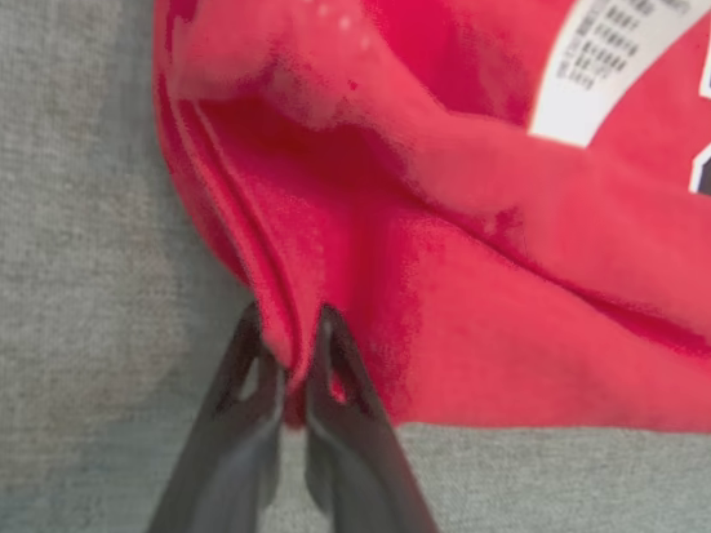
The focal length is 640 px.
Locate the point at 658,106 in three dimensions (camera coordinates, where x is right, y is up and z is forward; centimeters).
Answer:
(7.1, 3.8, 15.9)

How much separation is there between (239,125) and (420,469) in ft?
0.25

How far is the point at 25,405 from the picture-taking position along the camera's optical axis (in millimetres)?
85

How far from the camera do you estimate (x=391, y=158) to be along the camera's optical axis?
103mm

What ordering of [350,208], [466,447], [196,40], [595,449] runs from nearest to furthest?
[196,40] → [350,208] → [466,447] → [595,449]

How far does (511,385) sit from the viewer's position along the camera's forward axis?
127 mm

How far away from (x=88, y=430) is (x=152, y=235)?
0.03 m

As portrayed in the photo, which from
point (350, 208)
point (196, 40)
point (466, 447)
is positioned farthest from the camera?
point (466, 447)

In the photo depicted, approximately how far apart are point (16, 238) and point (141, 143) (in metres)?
0.02

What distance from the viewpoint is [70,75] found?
8.6 centimetres

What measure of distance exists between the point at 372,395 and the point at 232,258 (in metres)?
0.03

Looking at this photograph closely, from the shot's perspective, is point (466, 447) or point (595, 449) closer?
point (466, 447)

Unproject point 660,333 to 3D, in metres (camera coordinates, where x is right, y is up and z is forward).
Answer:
(0.068, -0.015, 0.151)

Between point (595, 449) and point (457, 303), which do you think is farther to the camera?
point (595, 449)

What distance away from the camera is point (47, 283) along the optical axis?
85 mm

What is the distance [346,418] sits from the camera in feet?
0.27

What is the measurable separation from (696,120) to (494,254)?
0.272ft

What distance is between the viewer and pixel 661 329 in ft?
0.49

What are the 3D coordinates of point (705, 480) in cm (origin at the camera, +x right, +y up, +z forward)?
(9.9, -6.1, 19.0)

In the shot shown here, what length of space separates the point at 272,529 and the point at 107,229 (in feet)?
0.20

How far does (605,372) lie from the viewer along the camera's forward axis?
0.449 feet

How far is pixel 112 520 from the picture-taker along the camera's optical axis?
0.305 ft
